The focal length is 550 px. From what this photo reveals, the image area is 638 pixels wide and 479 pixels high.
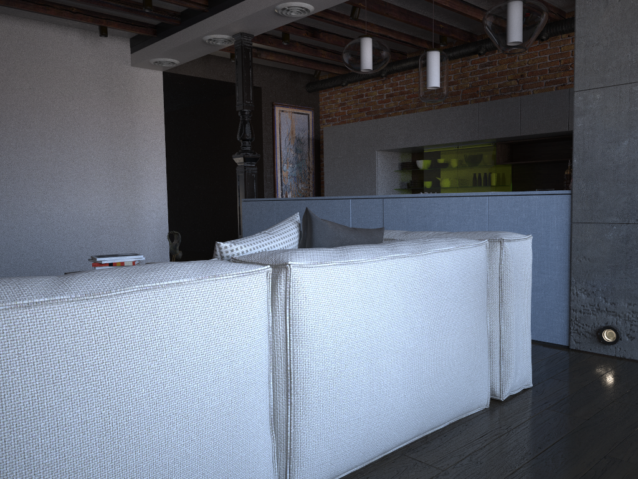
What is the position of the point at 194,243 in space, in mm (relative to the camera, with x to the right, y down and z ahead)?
(-2100, 8, 9337)

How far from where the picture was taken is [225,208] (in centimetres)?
859

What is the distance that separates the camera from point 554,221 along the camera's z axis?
2.95 metres

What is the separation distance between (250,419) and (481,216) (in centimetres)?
232

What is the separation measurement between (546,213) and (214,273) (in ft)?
7.38

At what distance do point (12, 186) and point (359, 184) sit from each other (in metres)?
3.91

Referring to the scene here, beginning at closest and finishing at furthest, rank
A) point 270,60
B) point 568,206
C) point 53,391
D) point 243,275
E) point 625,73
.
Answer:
point 53,391 → point 243,275 → point 625,73 → point 568,206 → point 270,60

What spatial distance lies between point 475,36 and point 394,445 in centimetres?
584

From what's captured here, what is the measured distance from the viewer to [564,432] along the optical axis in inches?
74.7

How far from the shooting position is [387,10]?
5379mm

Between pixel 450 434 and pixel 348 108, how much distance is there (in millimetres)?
6707

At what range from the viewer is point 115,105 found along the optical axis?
6341mm

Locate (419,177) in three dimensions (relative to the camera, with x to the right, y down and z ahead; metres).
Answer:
(1.32, -0.86, 7.23)

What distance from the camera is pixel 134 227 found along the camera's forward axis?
6.55 m

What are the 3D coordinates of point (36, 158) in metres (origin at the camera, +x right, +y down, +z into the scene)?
(-2.96, -0.89, 5.79)

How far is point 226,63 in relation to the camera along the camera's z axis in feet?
24.1

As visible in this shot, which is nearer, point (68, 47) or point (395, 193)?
point (68, 47)

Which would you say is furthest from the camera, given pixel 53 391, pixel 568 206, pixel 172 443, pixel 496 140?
pixel 496 140

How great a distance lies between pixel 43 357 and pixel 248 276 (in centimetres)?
49

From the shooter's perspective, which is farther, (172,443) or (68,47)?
(68,47)

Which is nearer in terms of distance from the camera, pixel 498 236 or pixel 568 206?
pixel 498 236

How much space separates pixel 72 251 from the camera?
20.0 ft

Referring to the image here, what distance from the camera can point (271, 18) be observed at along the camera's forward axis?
4849 millimetres
